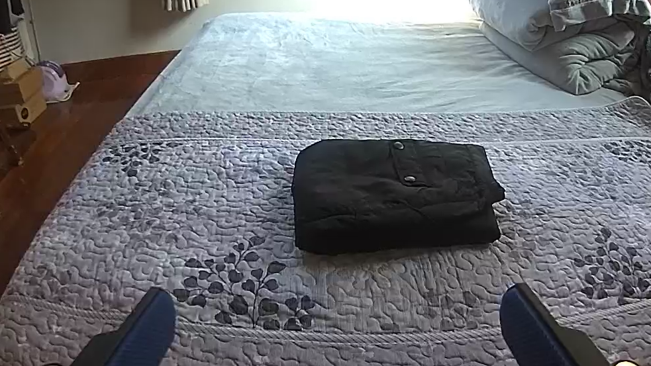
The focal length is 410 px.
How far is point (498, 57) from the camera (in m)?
1.36
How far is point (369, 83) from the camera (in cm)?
117.9
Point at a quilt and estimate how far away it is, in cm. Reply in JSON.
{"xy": [404, 356], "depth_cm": 46.2}
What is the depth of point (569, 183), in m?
0.75
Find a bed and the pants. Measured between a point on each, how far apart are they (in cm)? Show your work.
Bed: pixel (338, 65), depth: about 127.6 cm
Pants: pixel (395, 194), depth: about 60.6 cm
Offset in the image plane: about 38.2 cm
Depth offset = 127.6 - 60.6 = 67.0 cm
Total distance = sqrt(offset in the image plane^2 + depth offset^2) = sqrt(38.2^2 + 67.0^2) = 77.1 cm
